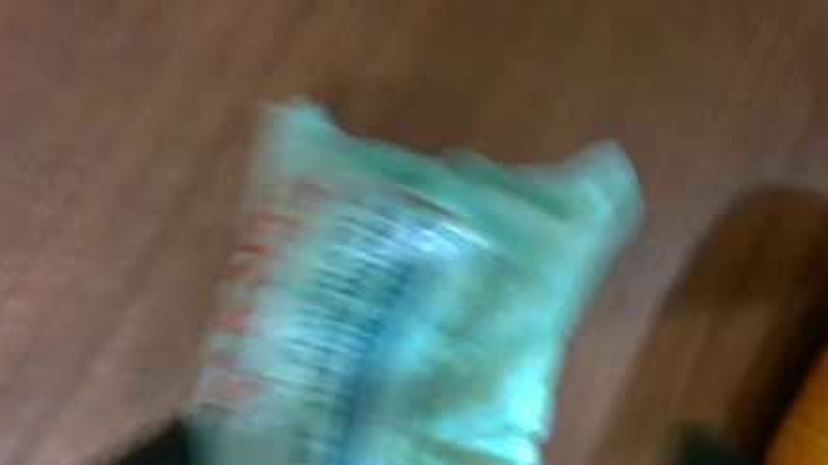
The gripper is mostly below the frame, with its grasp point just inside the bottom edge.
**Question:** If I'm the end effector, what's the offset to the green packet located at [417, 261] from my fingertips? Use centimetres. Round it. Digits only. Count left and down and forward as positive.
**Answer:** (0, 0, 5)

